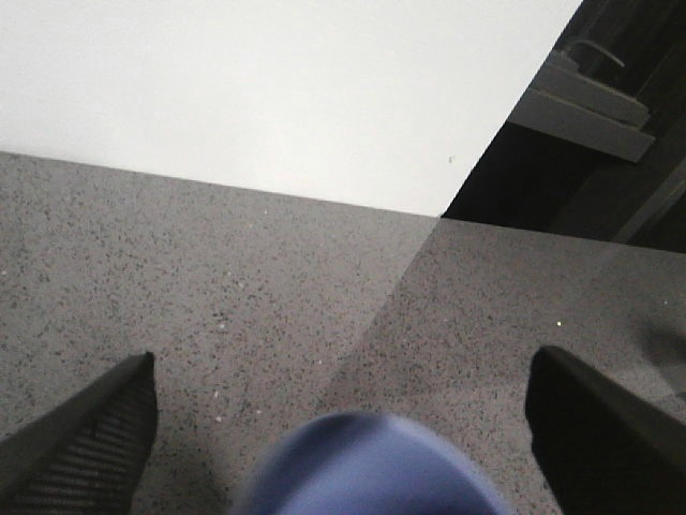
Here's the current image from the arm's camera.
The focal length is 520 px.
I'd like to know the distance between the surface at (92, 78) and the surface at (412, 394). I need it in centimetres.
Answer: 28 centimetres
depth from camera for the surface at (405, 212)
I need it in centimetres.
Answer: 53 centimetres
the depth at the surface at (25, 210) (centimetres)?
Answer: 31 centimetres
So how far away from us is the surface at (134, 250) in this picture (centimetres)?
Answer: 32 centimetres
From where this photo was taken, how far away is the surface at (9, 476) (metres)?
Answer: 0.07 metres
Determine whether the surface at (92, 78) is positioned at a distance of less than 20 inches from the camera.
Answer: Yes
